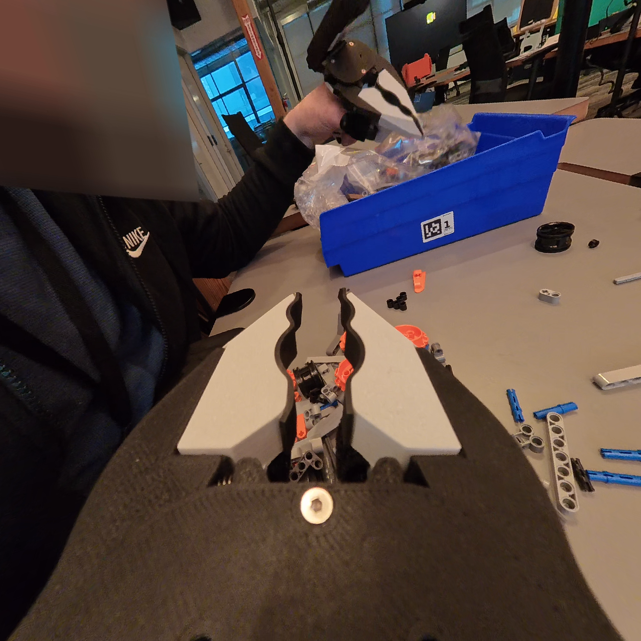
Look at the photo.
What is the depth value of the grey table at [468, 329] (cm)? It's roughly 24.9 centimetres from the lens.
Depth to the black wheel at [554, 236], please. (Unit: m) Around 0.274 metres.
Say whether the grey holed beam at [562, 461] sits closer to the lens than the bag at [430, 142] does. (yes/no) yes
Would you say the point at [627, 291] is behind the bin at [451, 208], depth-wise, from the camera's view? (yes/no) no
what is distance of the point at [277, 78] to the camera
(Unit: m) 4.491 metres from the camera.
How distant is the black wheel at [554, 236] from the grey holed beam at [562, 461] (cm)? About 23.0 centimetres apart.
